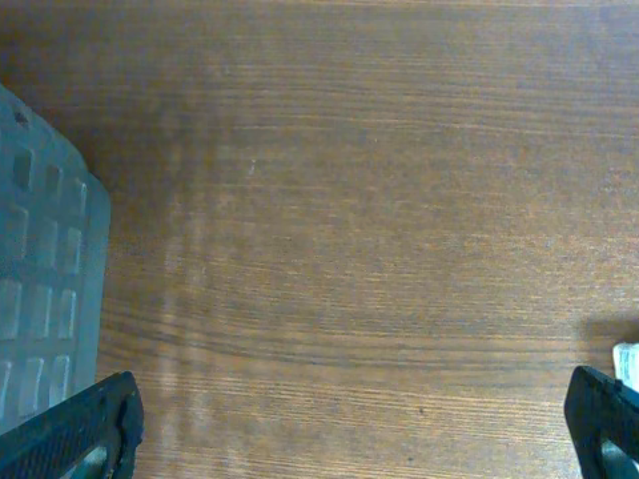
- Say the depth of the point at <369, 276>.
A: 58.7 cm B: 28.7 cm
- B
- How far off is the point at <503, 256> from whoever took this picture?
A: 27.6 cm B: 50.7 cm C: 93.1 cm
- A
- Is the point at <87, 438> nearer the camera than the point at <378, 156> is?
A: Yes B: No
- A
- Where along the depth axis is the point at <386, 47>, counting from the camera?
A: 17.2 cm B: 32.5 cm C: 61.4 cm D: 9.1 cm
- B
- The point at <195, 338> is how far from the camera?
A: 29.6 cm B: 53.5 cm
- A
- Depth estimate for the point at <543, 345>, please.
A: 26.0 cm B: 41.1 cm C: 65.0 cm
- A
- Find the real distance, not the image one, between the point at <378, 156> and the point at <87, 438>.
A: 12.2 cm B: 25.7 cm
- B
